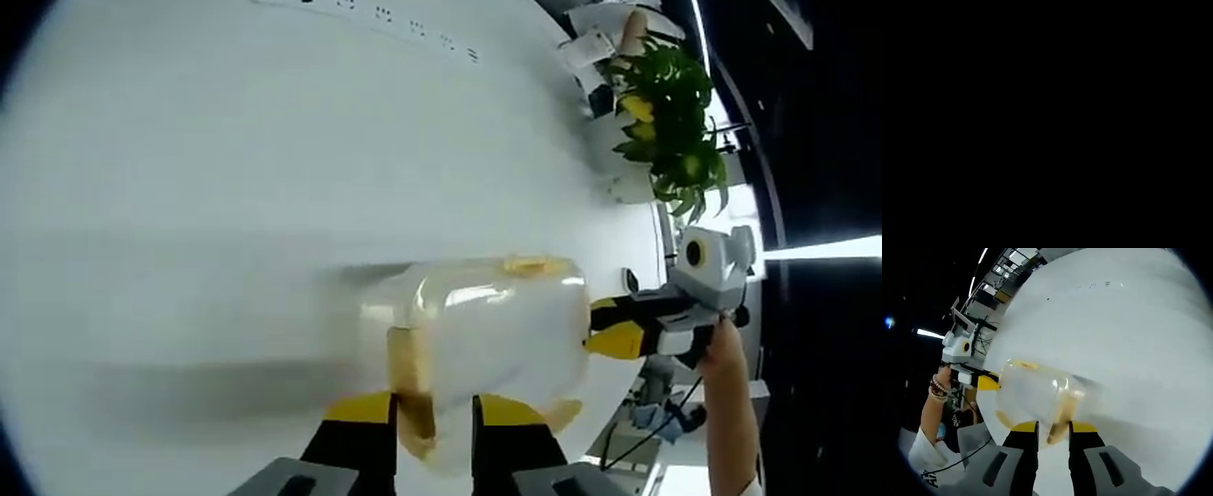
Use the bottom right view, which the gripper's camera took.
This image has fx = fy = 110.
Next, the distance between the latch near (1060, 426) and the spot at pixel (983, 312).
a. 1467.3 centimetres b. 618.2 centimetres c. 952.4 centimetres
b.
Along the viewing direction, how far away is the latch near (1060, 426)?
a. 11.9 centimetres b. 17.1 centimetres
a.
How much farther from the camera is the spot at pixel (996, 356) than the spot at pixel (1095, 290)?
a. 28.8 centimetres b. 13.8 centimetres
a.
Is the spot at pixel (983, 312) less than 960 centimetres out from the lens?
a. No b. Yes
b.
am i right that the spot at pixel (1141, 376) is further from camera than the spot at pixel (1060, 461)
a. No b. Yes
a.
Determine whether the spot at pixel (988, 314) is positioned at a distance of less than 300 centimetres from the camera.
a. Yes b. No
b.
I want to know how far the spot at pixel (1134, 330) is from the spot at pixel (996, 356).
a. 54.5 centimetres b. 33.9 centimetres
a.
